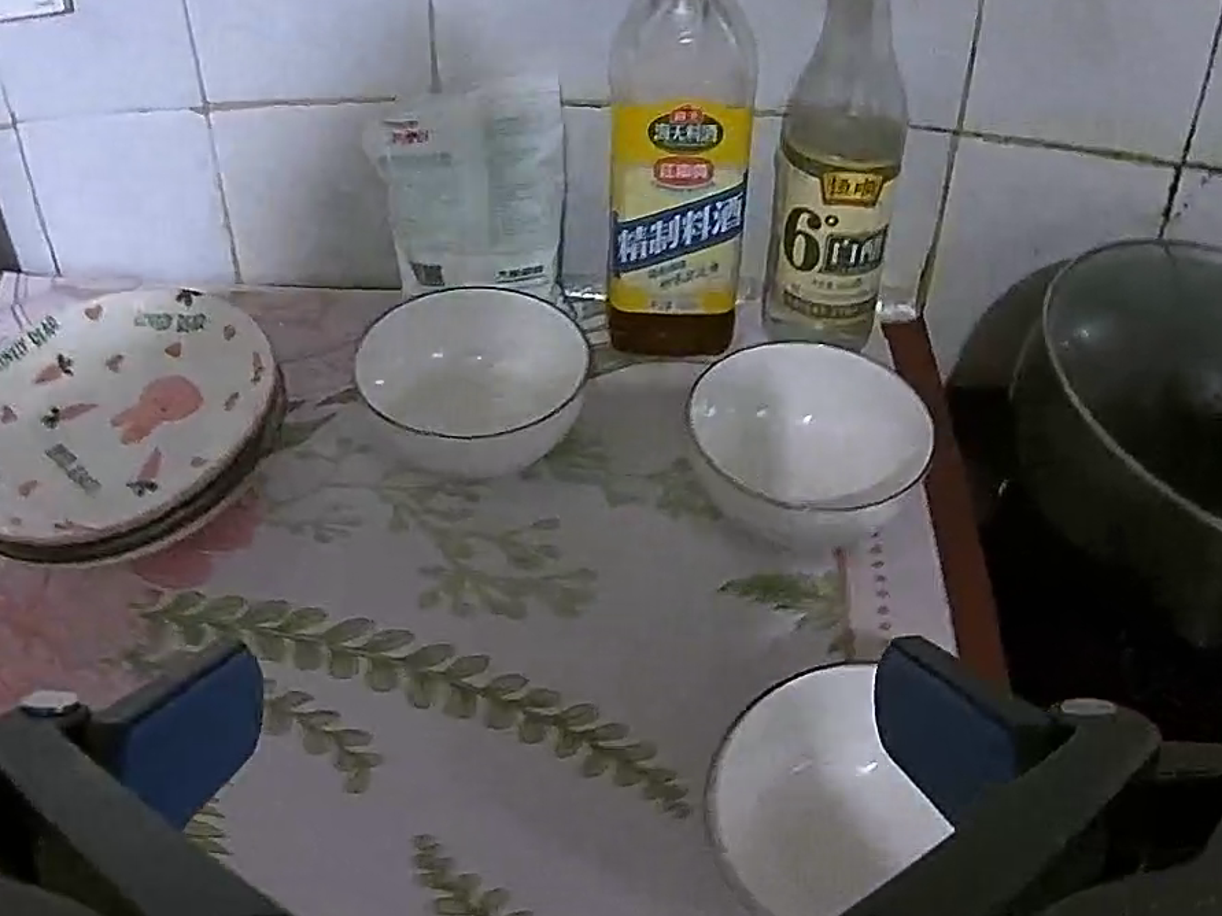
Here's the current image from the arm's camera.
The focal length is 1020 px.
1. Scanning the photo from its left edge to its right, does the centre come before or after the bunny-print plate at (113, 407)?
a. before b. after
b. after
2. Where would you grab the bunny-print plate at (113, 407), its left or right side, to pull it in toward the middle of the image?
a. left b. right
b. right
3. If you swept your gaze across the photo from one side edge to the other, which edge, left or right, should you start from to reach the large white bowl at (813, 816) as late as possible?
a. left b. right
a. left
